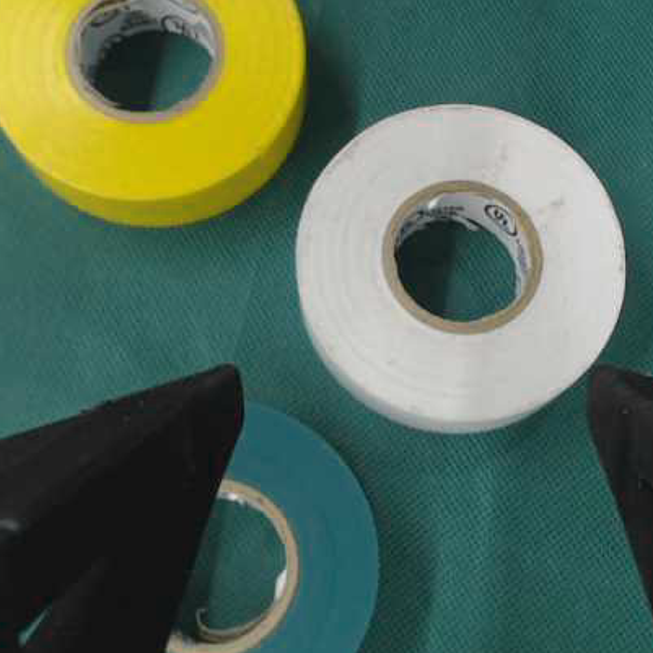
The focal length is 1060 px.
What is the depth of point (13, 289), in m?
0.248
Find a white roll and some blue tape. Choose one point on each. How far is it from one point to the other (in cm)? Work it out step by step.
White roll: at (473, 165), depth ≈ 24.5 cm
Blue tape: at (280, 458), depth ≈ 22.6 cm
Offset in the image plane ≈ 7.8 cm
Depth offset = 24.5 - 22.6 = 1.9 cm
Total distance = sqrt(offset in the image plane^2 + depth offset^2) = sqrt(7.8^2 + 1.9^2) = 8.0 cm
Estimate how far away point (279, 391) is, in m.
0.247
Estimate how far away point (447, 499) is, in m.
0.244
